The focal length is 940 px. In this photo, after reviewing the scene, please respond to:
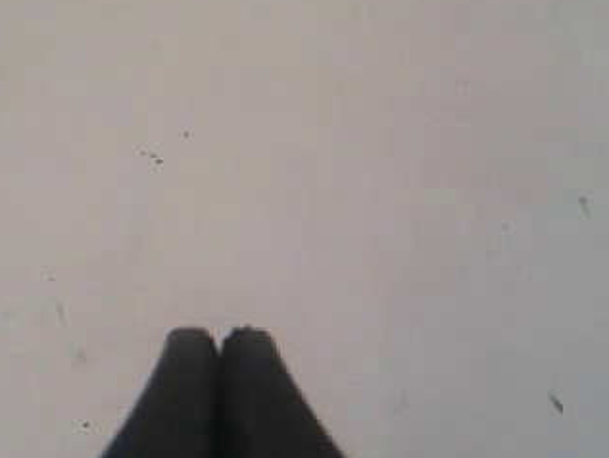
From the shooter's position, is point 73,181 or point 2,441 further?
point 73,181

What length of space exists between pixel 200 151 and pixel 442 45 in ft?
0.359

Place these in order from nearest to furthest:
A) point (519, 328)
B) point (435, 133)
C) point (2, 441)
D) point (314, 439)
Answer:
point (314, 439)
point (2, 441)
point (519, 328)
point (435, 133)

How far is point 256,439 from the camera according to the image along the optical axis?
91mm

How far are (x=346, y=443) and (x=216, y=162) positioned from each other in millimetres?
108

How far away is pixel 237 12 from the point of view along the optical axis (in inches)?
14.68

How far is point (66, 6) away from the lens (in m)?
0.369

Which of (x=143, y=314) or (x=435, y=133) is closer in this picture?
(x=143, y=314)

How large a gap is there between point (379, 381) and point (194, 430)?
175mm

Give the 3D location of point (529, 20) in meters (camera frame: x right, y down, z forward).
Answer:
(0.088, -0.082, 0.379)

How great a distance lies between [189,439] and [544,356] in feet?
0.650

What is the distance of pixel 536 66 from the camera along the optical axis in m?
0.359

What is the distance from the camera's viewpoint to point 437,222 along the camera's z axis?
0.995 ft

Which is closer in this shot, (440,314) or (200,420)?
(200,420)

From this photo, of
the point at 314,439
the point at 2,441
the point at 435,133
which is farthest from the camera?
the point at 435,133

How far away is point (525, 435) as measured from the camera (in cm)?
25.6

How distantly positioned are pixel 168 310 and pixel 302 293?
1.56 inches

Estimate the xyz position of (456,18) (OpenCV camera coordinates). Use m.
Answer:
(0.060, -0.083, 0.377)

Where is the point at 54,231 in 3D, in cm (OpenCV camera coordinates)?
(-7.8, 0.1, 28.9)

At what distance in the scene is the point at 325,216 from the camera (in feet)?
0.988

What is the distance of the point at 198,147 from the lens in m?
0.319

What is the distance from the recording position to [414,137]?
32.9cm

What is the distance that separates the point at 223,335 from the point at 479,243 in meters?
0.085
